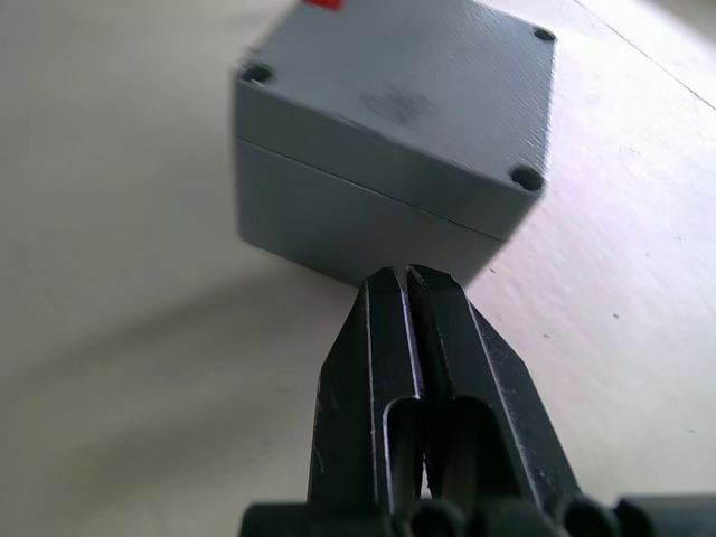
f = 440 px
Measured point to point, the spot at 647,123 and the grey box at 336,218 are 7.6 inches apart.
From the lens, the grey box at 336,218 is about 4.3 inches away.
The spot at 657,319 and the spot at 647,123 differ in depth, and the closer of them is the spot at 657,319.
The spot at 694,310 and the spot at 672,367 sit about 1.1 inches from each other.
